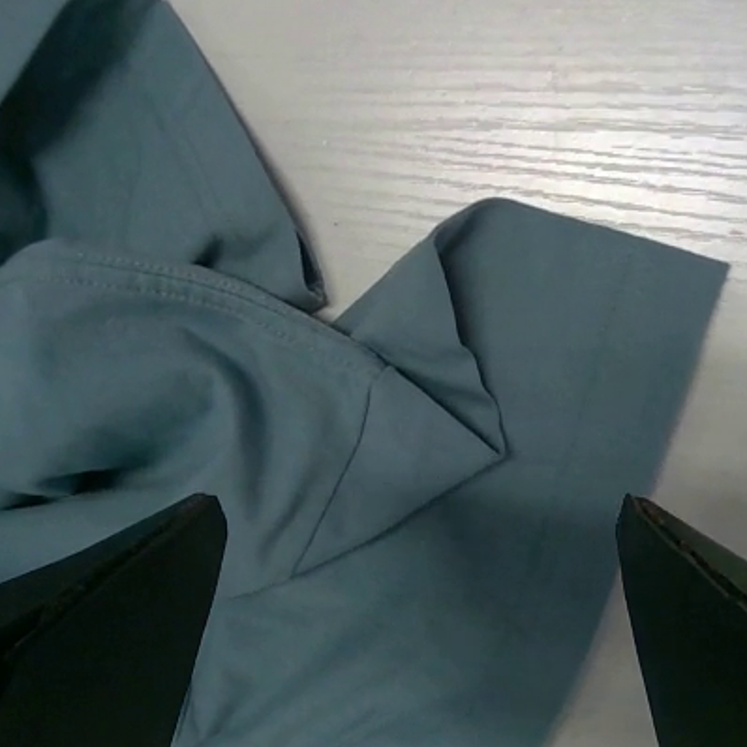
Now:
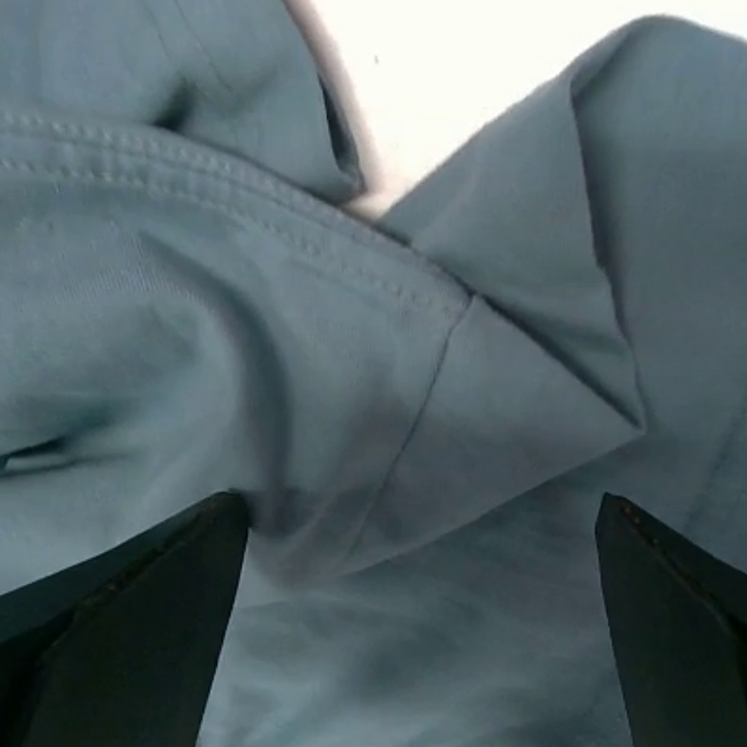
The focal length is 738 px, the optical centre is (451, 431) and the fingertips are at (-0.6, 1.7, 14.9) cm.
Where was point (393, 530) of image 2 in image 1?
[338, 531]
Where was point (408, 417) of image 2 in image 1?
[348, 446]
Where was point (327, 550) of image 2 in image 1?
[291, 548]
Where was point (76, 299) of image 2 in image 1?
[137, 368]
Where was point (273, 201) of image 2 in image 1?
[264, 307]
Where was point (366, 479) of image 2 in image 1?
[319, 492]
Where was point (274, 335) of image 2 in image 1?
[262, 391]
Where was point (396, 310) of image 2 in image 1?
[339, 374]
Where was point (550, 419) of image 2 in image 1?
[441, 448]
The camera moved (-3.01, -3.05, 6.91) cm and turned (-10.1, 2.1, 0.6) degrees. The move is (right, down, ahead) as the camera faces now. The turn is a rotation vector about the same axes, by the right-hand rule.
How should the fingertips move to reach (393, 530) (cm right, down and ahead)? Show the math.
Match in image 1: (338, 531)
Lens distortion: small
Corrected for the turn = (338, 531) rotated by (10.1, -2.1, -0.6) degrees = (312, 402)
Parallax in y = 402 - 530 = -128 px
Pixels from centre = 402 - 431 = -29 px
Depth = (focal length × move down - pixels from centre × move ahead) / parallax = (738 × (-3.05) - (-29) × 6.91) / (-128) = (-2250.9 - (-200.39)) / (-128) = -2050.51 / (-128) = 16.0 cm
Right of the camera = (x - centre x) × depth / focal length = (393 - 451) × 16.0 / 738 = -1.3 cm
Down from the camera = (y - centre y) × depth / focal length = (530 - 431) × 16.0 / 738 = 2.1 cm
Offset = (right, down, depth) - fingertips = (-1.3, 2.1, 16.0) - (-0.6, 1.7, 14.9) = (-0.7, 0.4, 1.1) cm
Would the fingertips close on that exact spot? maybe
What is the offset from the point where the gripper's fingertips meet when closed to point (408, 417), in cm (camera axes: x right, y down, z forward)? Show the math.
Match in image 1: (348, 446)
Lens distortion: small
Corrected for the turn = (348, 446) rotated by (10.1, -2.1, -0.6) degrees = (318, 316)
Parallax in y = 316 - 417 = -101 px
Pixels from centre = 316 - 431 = -115 px
Depth = (focal length × move down - pixels from centre × move ahead) / parallax = (738 × (-3.05) - (-115) × 6.91) / (-101) = (-2250.9 - (-794.65)) / (-101) = -1456.25 / (-101) = 14.4 cm
Right of the camera = (x - centre x) × depth / focal length = (408 - 451) × 14.4 / 738 = -0.8 cm
Down from the camera = (y - centre y) × depth / focal length = (417 - 431) × 14.4 / 738 = -0.3 cm
Offset = (right, down, depth) - fingertips = (-0.8, -0.3, 14.4) - (-0.6, 1.7, 14.9) = (-0.2, -2.0, -0.5) cm
Would the fingertips close on that exact spot? maybe
